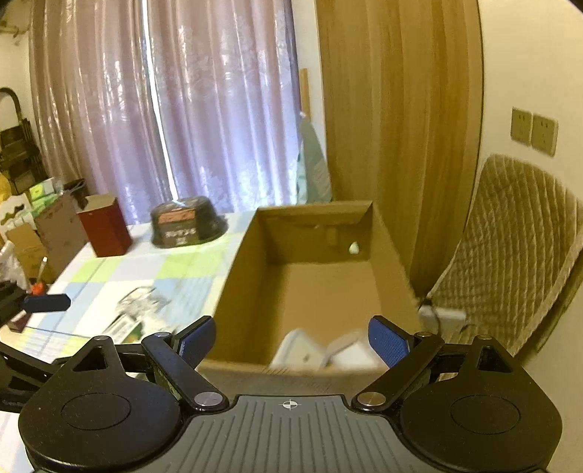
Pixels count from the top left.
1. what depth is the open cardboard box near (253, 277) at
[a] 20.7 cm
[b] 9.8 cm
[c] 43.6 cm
c
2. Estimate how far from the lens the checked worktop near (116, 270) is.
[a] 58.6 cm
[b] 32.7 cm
a
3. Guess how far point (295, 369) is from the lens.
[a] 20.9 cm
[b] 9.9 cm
a
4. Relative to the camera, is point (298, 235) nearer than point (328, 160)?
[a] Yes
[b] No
a
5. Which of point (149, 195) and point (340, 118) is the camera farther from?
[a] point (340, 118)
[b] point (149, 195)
b
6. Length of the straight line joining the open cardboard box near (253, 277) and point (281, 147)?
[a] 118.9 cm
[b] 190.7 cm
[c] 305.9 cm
a
